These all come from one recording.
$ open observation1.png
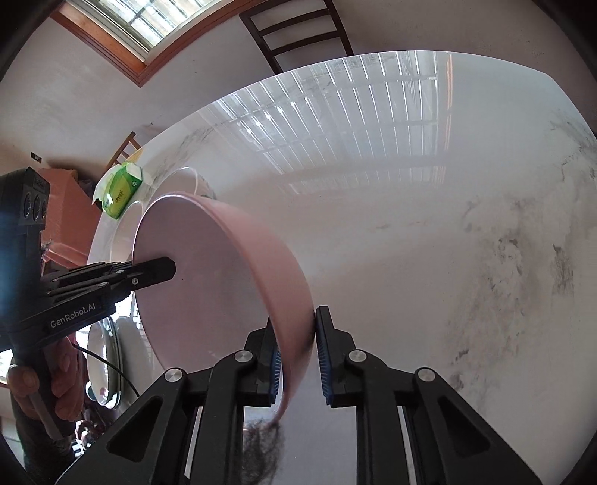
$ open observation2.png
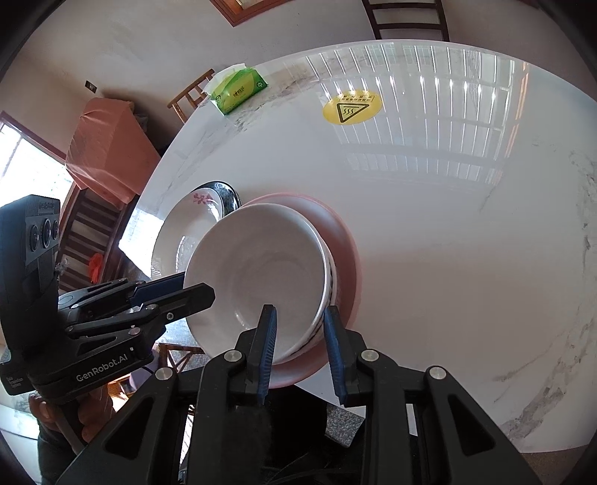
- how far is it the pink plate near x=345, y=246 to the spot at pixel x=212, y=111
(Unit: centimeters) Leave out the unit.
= 63.0
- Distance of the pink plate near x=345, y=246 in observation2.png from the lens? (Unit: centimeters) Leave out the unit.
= 15.7
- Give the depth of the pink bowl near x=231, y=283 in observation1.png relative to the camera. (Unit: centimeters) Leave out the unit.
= 16.9
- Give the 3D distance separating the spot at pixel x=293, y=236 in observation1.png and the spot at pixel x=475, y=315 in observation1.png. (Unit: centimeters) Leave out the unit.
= 17.9
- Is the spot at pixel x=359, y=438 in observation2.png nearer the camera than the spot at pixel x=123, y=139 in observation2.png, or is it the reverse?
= spot at pixel x=359, y=438 in observation2.png
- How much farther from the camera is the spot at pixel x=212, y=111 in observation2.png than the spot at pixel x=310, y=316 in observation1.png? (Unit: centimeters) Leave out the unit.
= 43.8
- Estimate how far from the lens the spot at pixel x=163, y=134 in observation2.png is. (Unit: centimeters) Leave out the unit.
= 198.3
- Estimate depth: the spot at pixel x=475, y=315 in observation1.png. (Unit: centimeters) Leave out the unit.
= 13.2
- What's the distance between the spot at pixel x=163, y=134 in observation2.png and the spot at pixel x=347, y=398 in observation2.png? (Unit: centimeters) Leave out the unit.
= 279.6
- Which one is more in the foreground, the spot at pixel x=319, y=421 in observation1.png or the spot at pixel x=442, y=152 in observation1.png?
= spot at pixel x=319, y=421 in observation1.png
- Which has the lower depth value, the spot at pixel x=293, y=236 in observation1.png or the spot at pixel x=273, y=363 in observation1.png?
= spot at pixel x=273, y=363 in observation1.png
